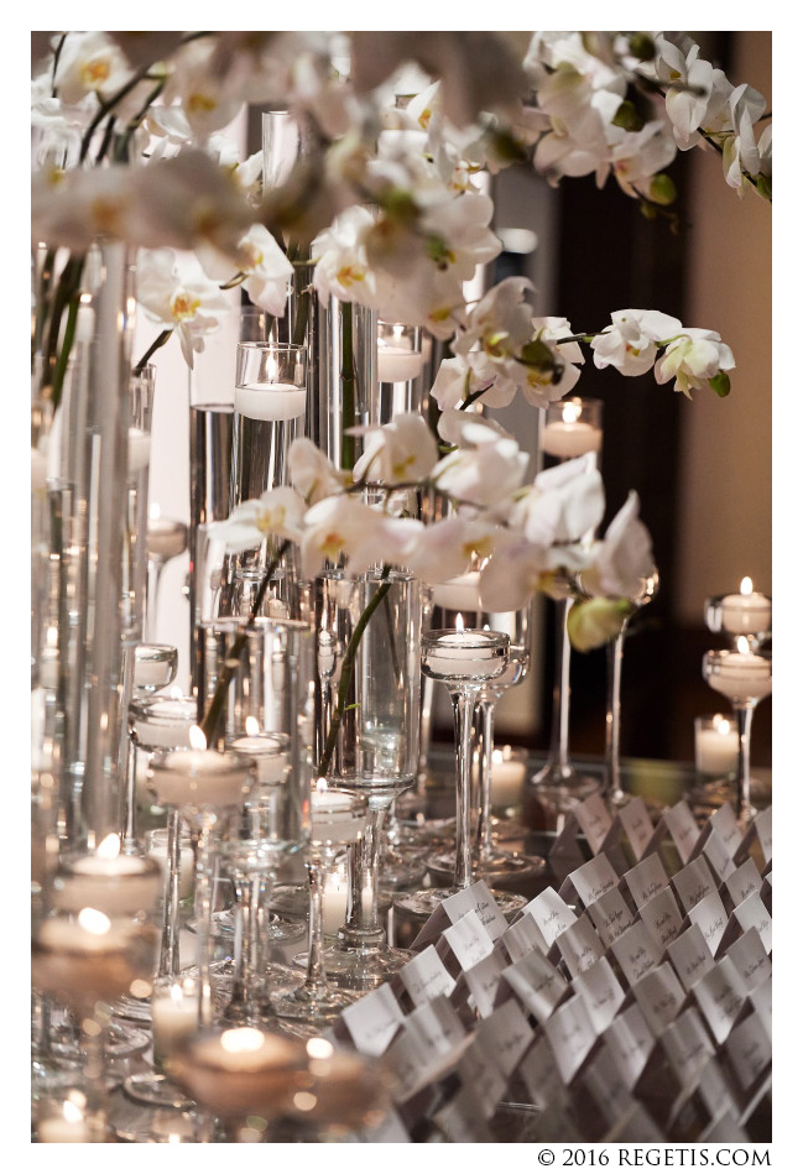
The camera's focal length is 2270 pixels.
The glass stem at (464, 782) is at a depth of 2.12 m.
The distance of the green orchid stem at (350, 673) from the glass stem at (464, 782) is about 0.24 m.
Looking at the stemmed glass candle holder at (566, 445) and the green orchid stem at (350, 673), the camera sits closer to the green orchid stem.
